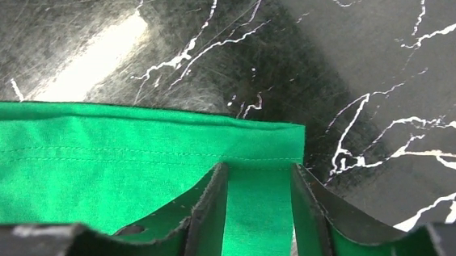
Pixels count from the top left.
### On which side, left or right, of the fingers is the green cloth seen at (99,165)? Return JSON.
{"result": "left"}

